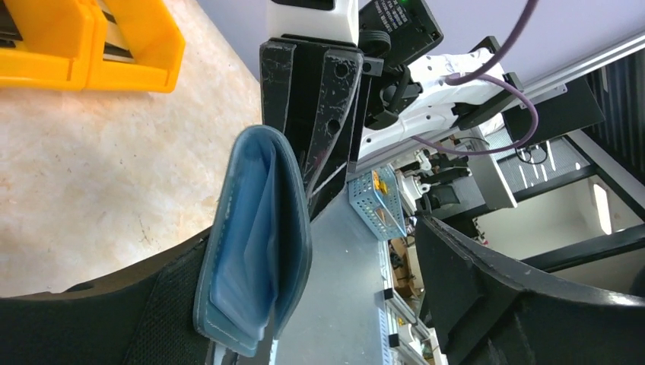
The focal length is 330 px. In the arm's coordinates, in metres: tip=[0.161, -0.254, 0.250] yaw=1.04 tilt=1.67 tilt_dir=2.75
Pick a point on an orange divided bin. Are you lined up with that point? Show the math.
Orange divided bin: at (46, 64)
Where the gripper would land, going straight down: (58, 351)
Offset right in the image ≈ -0.144 m
Offset up in the image ≈ 0.170 m
Image right, in the arm's axes = (cos(yaw), sin(yaw)) = (cos(1.04), sin(1.04)) = (0.506, 0.862)
Image up, in the arm's axes = (-sin(yaw), cos(yaw)) = (-0.862, 0.506)
Move = offset right × image right + offset up × image up = -0.144 × (0.506, 0.862) + 0.170 × (-0.862, 0.506) = (-0.219, -0.038) m
Goal = tip + move = (0.161, -0.254) + (-0.219, -0.038) = (-0.058, -0.292) m
Distance to move = √((-0.219)² + (-0.038)²) = 0.222 m
Lined up (within 0.02 m)? 0.222 ≥ 0.02, so no
